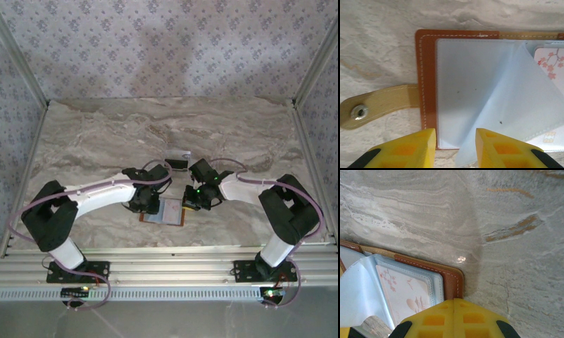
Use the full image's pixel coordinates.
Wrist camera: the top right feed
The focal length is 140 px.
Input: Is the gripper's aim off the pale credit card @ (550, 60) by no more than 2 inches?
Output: Nope
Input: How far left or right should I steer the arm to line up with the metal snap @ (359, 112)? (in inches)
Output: Left: 3.3 inches
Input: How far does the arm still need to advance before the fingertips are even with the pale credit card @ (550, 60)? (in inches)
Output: 1.2 inches
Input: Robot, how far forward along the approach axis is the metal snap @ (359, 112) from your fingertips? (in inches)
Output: 1.1 inches
